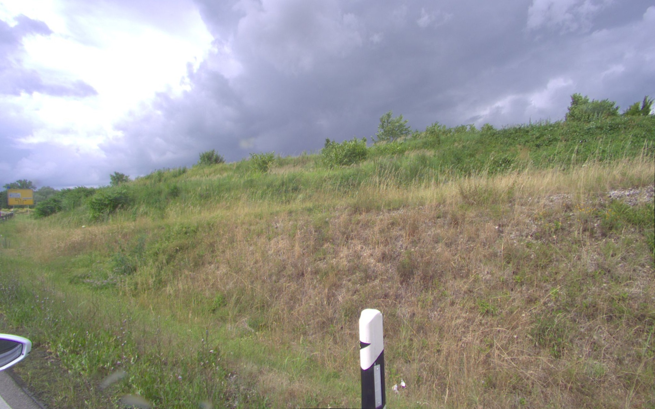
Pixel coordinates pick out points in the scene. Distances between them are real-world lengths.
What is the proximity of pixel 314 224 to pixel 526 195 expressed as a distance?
4.42 metres

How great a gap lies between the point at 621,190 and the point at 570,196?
0.90 m

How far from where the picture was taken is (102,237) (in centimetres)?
1206

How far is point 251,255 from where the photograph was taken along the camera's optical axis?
797 cm

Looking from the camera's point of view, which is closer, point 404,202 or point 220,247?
point 404,202

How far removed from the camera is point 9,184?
2766 inches

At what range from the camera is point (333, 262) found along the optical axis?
21.6 ft

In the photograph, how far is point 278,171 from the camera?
21.3 metres

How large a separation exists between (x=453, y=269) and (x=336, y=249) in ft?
7.99

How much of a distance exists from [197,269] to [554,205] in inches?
305

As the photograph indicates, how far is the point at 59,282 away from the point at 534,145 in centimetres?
1988

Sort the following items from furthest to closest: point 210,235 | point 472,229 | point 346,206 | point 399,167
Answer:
point 399,167
point 210,235
point 346,206
point 472,229

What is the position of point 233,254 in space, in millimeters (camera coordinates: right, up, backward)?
(-2323, -1040, -8204)

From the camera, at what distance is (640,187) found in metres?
5.81

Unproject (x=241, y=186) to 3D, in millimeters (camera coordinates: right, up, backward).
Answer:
(-5105, 1359, -19773)

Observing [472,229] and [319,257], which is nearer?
[472,229]

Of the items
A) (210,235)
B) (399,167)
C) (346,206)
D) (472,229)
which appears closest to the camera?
(472,229)

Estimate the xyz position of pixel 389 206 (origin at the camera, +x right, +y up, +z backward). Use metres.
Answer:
(1.44, 0.10, -7.88)

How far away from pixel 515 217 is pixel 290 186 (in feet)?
38.9

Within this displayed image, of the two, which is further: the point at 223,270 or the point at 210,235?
the point at 210,235

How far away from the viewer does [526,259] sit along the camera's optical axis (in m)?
4.98

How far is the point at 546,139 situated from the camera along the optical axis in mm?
17678

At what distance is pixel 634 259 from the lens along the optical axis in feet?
14.7
